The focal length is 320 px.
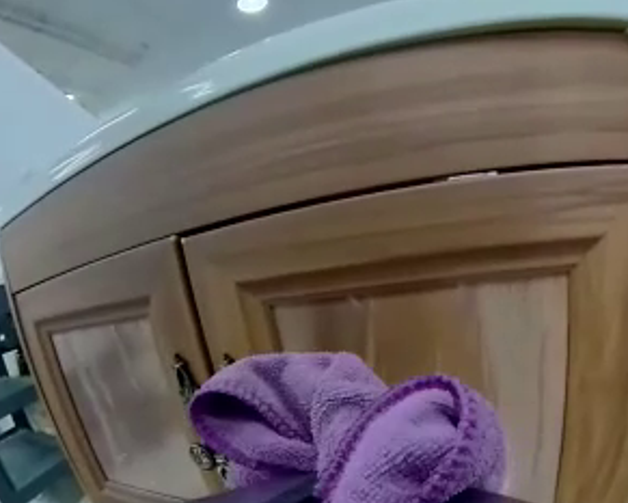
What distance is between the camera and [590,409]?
0.129m

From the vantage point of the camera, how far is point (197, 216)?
0.680 feet

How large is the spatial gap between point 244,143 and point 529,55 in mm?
159

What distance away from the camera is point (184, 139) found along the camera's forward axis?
207mm

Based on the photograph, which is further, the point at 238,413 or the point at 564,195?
the point at 564,195

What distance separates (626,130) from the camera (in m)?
0.120

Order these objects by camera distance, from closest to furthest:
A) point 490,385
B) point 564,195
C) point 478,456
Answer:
point 478,456, point 564,195, point 490,385

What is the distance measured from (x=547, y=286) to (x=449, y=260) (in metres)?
0.054

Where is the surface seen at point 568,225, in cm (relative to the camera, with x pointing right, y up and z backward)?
(12.2, 1.8, -13.2)

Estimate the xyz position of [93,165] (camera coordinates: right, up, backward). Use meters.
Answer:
(-0.172, 0.072, -0.241)

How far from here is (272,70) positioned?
181 mm

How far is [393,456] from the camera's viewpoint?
6.5cm

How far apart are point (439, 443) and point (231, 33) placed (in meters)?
0.238

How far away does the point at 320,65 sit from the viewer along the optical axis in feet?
0.572

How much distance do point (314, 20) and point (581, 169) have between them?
0.523ft

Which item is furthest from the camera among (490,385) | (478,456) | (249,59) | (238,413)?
(249,59)

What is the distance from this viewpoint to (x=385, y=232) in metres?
0.166

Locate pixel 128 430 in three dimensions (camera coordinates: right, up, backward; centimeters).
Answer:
(-18.5, -16.1, -26.8)

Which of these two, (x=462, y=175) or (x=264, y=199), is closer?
(x=462, y=175)

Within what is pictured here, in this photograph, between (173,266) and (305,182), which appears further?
(173,266)

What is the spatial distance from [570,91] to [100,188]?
1.009ft

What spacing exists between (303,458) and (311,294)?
105 mm

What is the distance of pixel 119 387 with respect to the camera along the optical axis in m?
0.264
